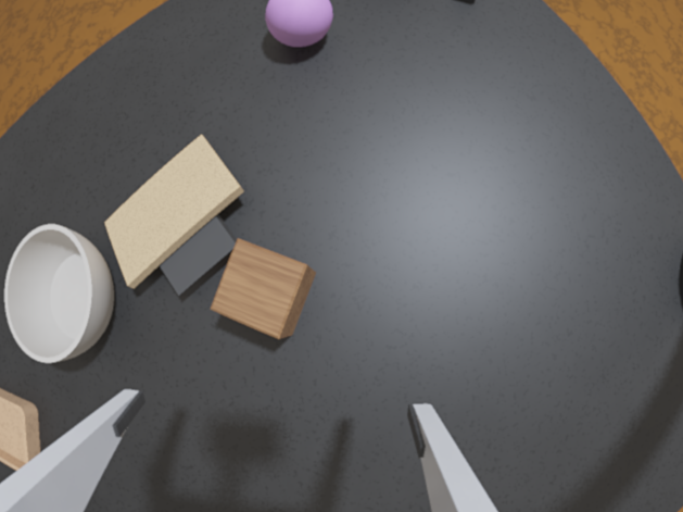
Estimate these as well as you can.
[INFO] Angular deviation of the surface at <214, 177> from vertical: 74 deg
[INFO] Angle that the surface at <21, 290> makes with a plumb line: 8 deg
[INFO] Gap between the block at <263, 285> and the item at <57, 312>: 97 millimetres
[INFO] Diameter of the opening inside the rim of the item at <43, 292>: 102 millimetres
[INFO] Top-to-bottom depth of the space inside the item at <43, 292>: 45 millimetres
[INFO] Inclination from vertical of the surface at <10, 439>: 90 deg
